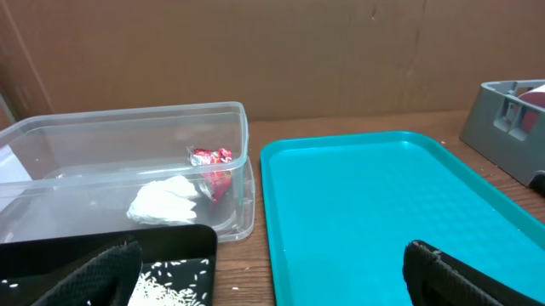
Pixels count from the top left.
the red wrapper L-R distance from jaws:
left: 58 mm
